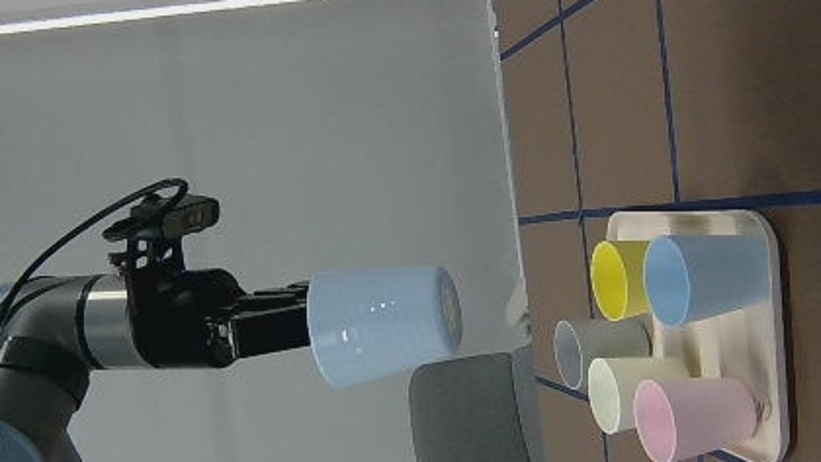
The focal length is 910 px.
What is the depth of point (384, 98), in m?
2.517
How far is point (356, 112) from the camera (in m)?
2.512
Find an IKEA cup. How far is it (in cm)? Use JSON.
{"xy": [698, 277], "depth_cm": 71.9}
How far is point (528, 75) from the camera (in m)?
1.227
